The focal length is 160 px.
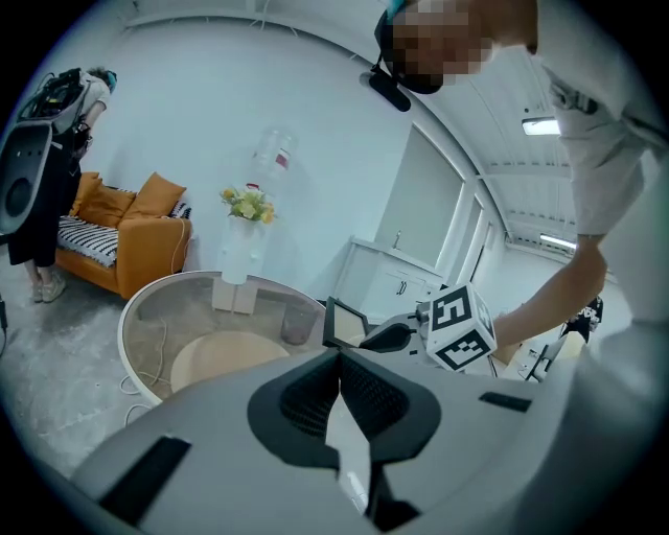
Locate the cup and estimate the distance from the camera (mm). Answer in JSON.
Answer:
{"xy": [295, 324], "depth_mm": 653}

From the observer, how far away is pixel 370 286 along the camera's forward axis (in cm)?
116.2

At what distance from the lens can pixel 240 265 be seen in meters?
0.518

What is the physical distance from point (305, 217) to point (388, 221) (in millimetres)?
926

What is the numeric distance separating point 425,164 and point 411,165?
0.314 meters

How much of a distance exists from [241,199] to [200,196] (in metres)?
0.945

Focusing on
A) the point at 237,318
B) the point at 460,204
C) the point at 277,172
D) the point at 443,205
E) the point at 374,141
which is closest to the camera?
the point at 237,318

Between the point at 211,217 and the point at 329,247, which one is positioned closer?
the point at 211,217

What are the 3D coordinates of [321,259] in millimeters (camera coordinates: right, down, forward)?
(-150, -91, 1452)

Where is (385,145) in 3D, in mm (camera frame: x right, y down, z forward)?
(481, -1258, 1332)

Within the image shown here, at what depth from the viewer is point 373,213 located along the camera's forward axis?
151.1 centimetres

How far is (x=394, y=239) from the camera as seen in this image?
1789mm

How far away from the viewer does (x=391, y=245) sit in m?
1.795

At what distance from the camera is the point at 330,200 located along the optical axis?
1320mm

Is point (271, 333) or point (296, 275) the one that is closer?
point (271, 333)

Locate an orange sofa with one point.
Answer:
(141, 246)

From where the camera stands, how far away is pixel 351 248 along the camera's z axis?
1473 mm

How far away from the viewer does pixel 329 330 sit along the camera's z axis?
0.872 ft

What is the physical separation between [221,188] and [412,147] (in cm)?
208.2
